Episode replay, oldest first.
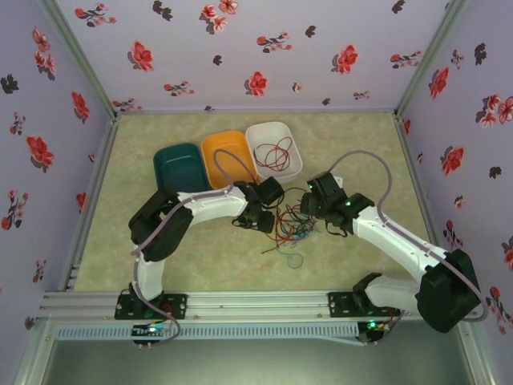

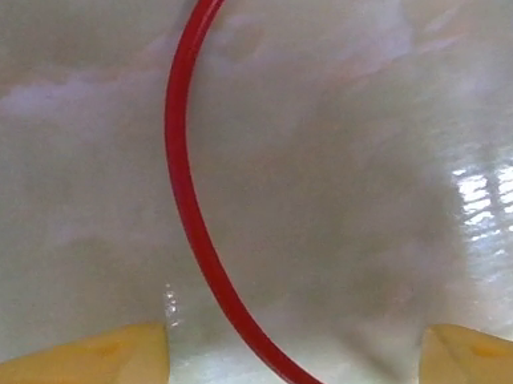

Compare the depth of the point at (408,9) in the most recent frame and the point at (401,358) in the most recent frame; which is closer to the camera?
point at (408,9) in the most recent frame
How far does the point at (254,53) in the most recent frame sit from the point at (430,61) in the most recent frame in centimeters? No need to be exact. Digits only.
3
